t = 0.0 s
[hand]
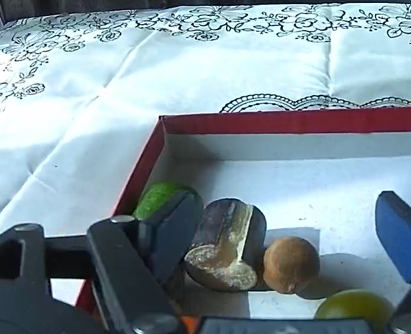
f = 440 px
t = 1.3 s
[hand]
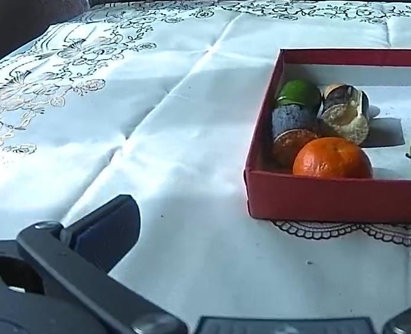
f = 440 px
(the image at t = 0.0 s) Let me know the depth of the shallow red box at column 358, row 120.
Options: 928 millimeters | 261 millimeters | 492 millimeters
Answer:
261 millimeters
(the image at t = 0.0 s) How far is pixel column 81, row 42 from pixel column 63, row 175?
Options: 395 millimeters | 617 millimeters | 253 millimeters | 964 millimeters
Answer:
253 millimeters
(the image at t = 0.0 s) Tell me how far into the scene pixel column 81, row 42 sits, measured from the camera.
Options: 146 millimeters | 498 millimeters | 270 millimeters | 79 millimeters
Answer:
498 millimeters
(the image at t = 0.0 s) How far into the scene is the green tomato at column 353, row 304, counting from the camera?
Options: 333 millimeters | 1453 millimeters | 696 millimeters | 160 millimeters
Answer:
160 millimeters
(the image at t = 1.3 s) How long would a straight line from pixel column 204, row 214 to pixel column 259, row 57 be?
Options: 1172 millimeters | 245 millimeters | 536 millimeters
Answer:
245 millimeters
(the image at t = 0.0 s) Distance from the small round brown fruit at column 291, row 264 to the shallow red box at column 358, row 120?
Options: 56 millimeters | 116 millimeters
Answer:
116 millimeters
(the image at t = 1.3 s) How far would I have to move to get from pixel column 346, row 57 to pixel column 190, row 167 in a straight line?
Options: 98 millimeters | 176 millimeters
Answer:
176 millimeters
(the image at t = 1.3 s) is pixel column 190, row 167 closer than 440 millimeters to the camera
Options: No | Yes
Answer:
Yes
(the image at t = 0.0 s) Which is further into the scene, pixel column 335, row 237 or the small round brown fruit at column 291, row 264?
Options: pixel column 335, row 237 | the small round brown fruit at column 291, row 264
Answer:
pixel column 335, row 237
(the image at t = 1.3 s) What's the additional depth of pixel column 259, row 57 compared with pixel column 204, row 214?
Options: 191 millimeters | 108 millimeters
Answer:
191 millimeters
